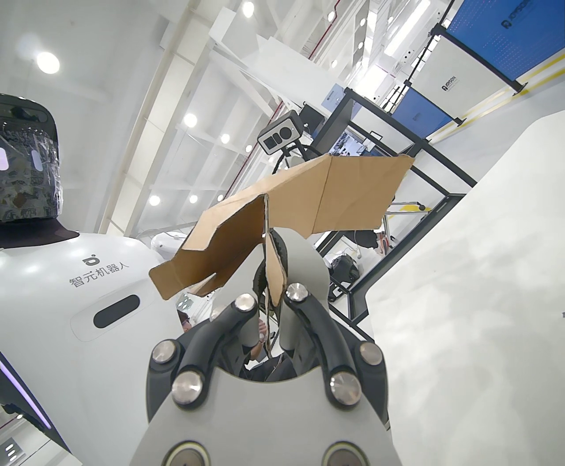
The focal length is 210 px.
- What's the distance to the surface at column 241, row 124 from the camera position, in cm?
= 487
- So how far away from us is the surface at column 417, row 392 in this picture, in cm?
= 27
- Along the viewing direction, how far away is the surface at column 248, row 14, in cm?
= 317
